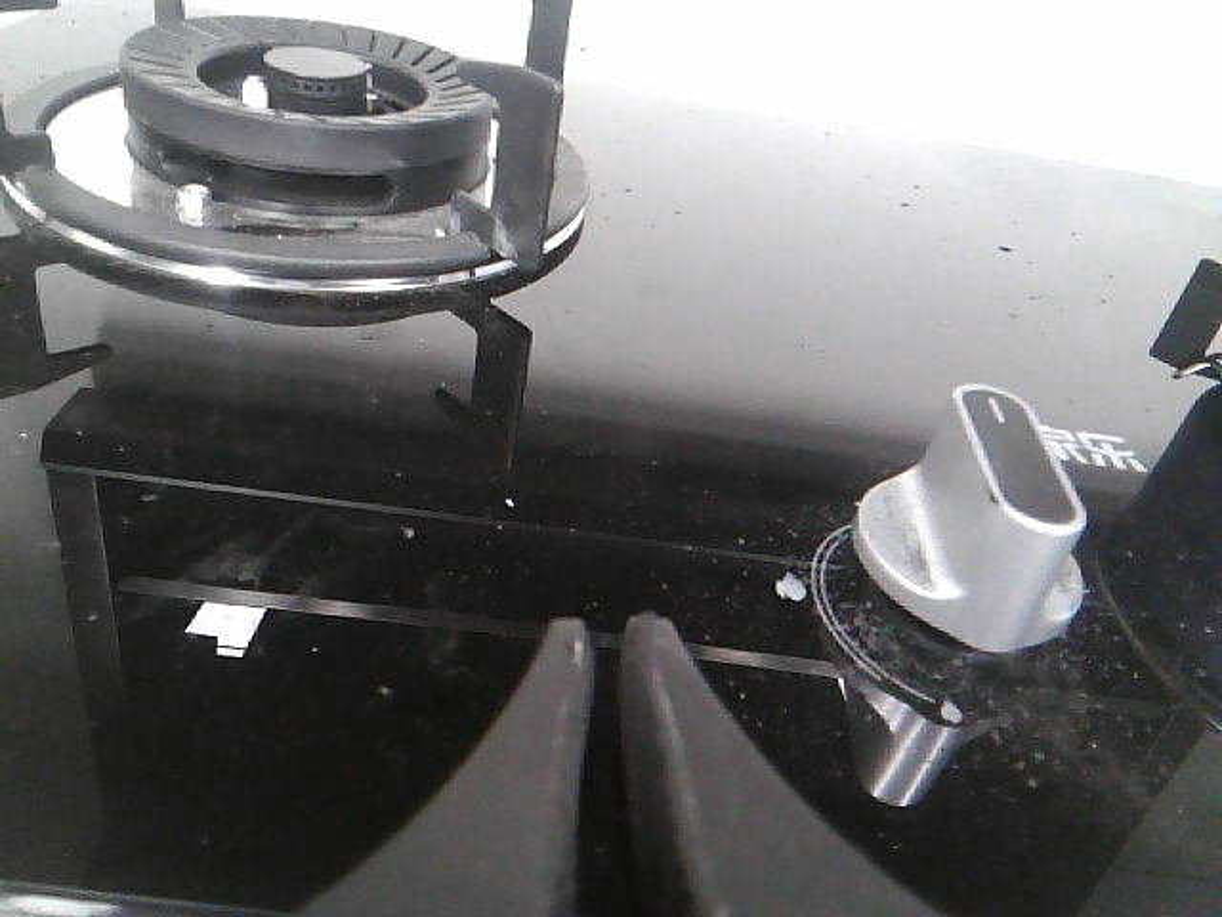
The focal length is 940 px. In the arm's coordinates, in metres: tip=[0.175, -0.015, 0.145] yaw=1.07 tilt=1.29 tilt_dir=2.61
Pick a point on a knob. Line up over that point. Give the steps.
Knob: pixel (976, 518)
Going straight down, the gripper lands at: (571, 838)
Offset right in the picture ≈ 0.065 m
Offset up in the picture ≈ 0.046 m
Picture right, in the arm's axes = (cos(yaw), sin(yaw)) = (cos(1.07), sin(1.07)) = (0.480, 0.877)
Picture up, in the arm's axes = (-sin(yaw), cos(yaw)) = (-0.877, 0.480)
Move = offset right * picture right + offset up * picture up = 0.065 * (0.480, 0.877) + 0.046 * (-0.877, 0.480) = (-0.009, 0.079) m
Target = tip + move = (0.175, -0.015) + (-0.009, 0.079) = (0.166, 0.064) m
Distance to move = sqrt((-0.009)^2 + 0.079^2) = 0.080 m
Lined up before moving (within 0.02 m)? 0.080 >= 0.02, so no
